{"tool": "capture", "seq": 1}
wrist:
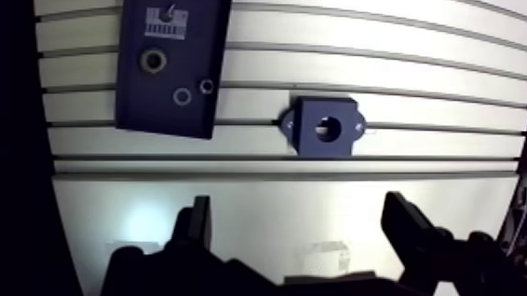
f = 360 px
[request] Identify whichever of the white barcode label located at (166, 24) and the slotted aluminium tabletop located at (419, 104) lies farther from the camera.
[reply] The slotted aluminium tabletop.
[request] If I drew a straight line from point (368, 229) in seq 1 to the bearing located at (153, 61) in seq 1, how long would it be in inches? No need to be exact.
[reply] 16in.
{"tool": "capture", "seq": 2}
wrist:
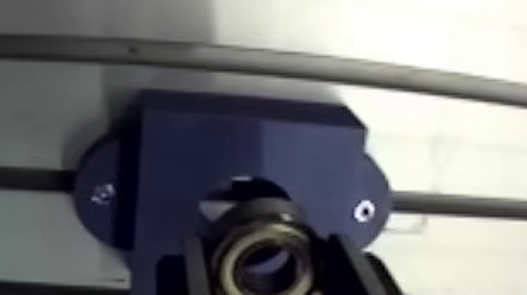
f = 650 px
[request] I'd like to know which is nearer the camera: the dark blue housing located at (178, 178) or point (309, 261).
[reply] Point (309, 261).
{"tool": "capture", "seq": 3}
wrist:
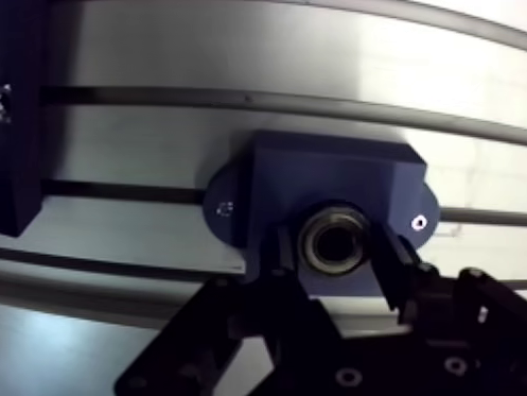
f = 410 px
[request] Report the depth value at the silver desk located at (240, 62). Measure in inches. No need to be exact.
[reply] 7in.
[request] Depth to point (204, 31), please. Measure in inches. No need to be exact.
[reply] 6in.
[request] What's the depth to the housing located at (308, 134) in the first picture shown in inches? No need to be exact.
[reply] 18in.
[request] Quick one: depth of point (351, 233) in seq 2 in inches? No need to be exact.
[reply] 10in.
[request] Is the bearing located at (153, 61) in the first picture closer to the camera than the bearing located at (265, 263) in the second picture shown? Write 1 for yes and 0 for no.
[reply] 0
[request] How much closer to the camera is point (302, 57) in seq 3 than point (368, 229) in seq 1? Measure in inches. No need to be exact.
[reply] 15in.
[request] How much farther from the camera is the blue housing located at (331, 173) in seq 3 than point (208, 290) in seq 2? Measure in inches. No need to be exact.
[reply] 1in.
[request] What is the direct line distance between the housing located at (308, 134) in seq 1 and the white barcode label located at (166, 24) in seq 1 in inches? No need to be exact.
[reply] 9in.
